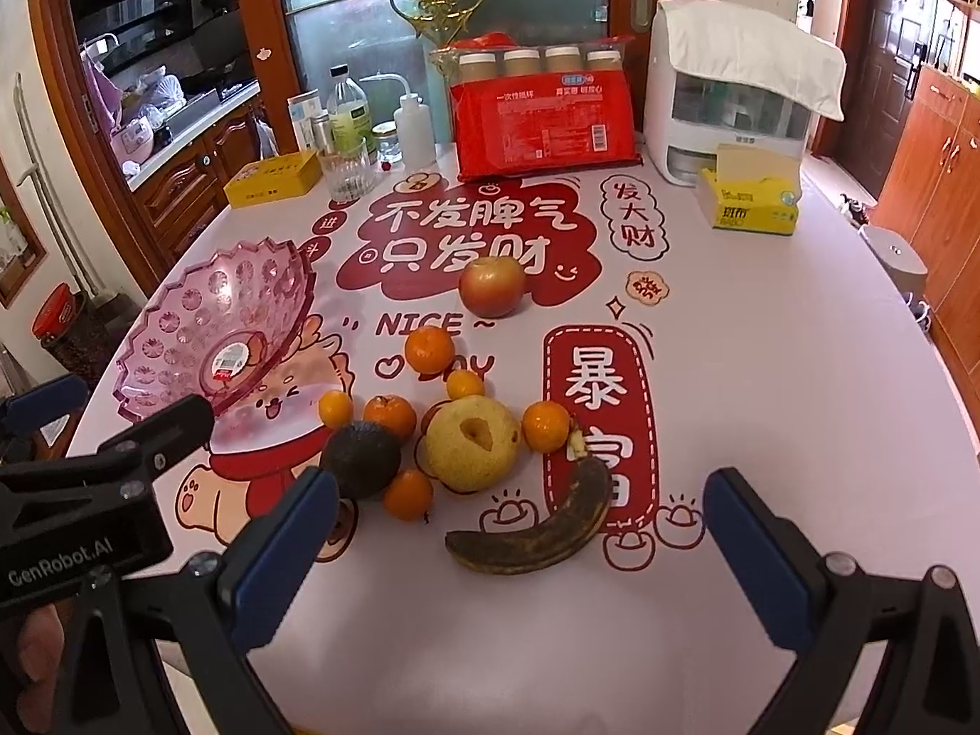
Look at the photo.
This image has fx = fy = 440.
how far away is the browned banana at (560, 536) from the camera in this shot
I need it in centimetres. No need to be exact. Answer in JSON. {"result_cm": 27}
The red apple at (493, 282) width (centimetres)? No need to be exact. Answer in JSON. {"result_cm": 7}
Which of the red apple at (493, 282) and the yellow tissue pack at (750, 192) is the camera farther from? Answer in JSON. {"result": "yellow tissue pack"}
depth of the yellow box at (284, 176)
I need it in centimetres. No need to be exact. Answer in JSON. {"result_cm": 64}
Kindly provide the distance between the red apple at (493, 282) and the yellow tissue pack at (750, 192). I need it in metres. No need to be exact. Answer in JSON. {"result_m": 0.39}
